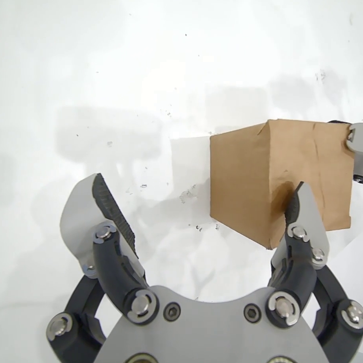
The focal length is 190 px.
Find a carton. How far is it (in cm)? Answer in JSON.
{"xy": [280, 172], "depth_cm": 11.6}
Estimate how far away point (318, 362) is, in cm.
4.8
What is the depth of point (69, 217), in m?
0.07
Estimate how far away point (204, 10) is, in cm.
16.8
